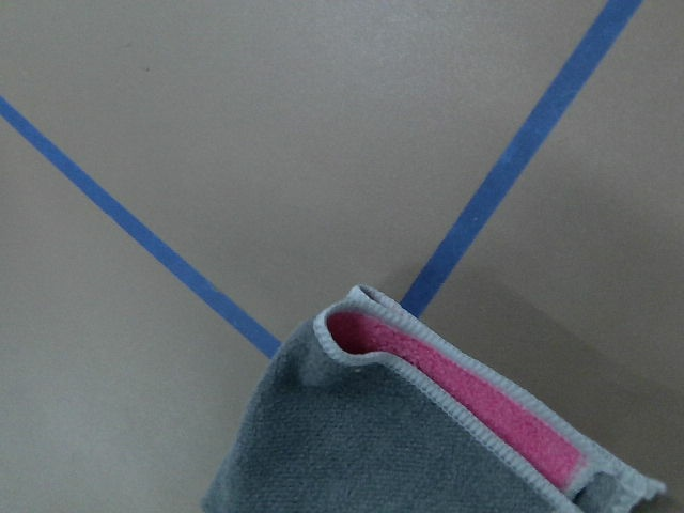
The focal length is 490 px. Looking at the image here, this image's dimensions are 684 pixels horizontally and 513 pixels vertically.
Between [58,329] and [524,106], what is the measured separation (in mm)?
277

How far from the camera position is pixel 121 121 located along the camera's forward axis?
0.883ft

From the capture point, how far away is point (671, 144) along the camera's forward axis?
167 mm

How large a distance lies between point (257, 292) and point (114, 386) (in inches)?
4.26

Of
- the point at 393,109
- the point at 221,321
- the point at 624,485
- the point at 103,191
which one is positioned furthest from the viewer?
the point at 103,191

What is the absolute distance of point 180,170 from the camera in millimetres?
253

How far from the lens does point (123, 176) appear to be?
26.9 cm

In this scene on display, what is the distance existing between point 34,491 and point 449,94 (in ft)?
1.075

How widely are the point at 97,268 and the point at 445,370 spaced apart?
20.3cm

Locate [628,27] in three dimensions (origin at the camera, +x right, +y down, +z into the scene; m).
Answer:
(0.100, -0.080, 0.172)

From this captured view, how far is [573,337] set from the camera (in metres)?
0.179

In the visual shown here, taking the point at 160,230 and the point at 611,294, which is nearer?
the point at 611,294

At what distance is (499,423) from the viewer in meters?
0.172

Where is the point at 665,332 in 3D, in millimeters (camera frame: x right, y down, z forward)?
(110, 27, 168)

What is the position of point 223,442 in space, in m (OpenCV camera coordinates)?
(-0.058, 0.093, 0.242)

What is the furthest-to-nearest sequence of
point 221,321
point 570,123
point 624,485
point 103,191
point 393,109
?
point 103,191, point 221,321, point 393,109, point 570,123, point 624,485

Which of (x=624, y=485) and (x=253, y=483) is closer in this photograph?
(x=624, y=485)

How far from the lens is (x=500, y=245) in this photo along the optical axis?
0.621 ft

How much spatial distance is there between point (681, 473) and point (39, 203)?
34.2cm

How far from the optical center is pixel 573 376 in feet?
0.588

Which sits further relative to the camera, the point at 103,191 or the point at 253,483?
the point at 103,191

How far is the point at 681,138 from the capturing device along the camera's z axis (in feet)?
0.544

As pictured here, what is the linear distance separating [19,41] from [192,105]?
0.483 feet
